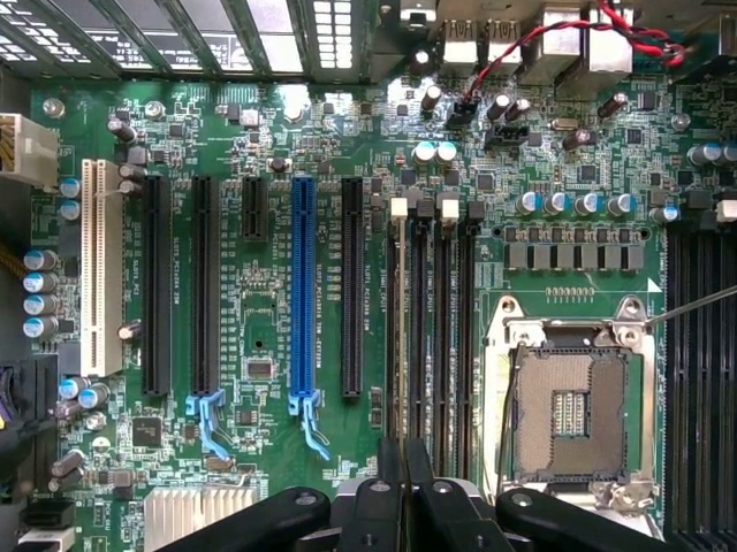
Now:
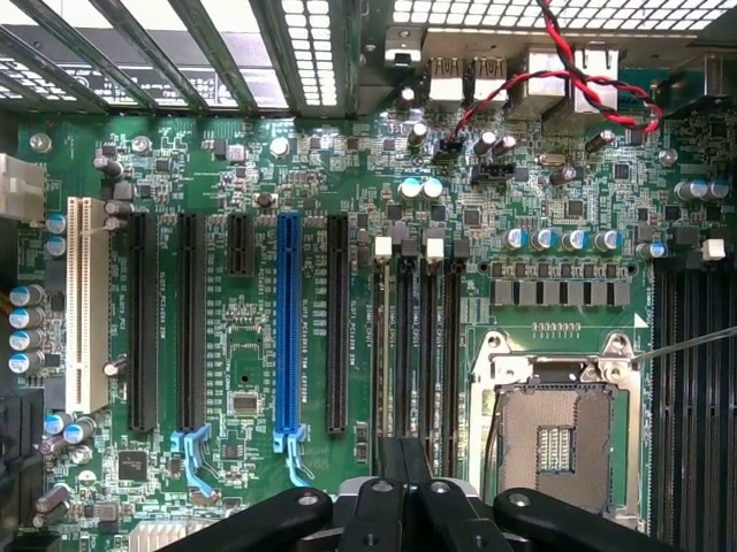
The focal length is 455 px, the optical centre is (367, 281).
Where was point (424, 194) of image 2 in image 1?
[438, 158]
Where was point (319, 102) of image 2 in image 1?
[334, 65]
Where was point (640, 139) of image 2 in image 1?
[653, 104]
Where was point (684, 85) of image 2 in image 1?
[698, 48]
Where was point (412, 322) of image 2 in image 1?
[427, 287]
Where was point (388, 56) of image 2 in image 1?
[403, 16]
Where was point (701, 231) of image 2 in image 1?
[714, 195]
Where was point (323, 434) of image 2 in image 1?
[338, 398]
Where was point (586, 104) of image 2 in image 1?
[601, 63]
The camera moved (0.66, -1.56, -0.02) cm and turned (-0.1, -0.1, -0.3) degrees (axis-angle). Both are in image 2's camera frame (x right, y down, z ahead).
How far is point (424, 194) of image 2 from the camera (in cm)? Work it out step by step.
Match in image 1: (438, 158)
Lens distortion: small
Without the rotation = (438, 158) rotated by (0.1, 0.1, 0.3) degrees = (439, 157)
Parallax in y = 157 − 194 = -37 px
Pixels from centre = 157 − 281 = -124 px
Depth = (focal length × move down − pixels from centre × move ahead) / parallax = (455 × (-1.56) − (-124) × (-0.02)) / (-37) = (-709.8 − 2.48) / (-37) = -712.28 / (-37) = 19.3 cm
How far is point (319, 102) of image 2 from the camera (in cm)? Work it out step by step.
Match in image 1: (334, 65)
Lens distortion: small
Without the rotation = (334, 65) rotated by (0.1, 0.1, 0.3) degrees = (336, 64)
Parallax in y = 64 − 102 = -38 px
Pixels from centre = 64 − 281 = -217 px
Depth = (focal length × move down − pixels from centre × move ahead) / parallax = (455 × (-1.56) − (-217) × (-0.02)) / (-38) = (-709.8 − 4.34) / (-38) = -714.14 / (-38) = 18.8 cm
